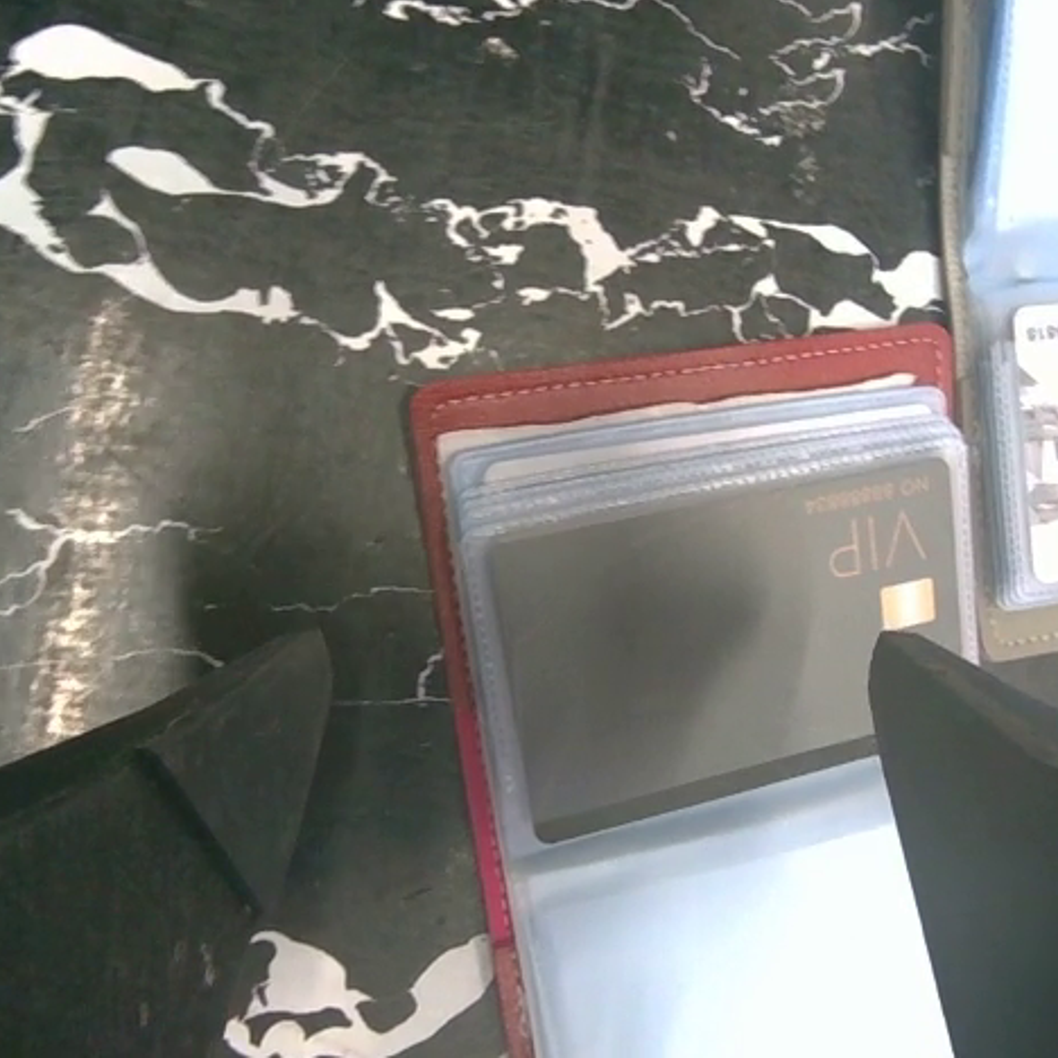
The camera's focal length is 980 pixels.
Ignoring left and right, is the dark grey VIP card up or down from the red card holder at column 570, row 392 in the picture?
Down.
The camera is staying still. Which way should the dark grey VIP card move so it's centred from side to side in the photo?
Left.
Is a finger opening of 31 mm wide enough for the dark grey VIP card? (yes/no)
No.
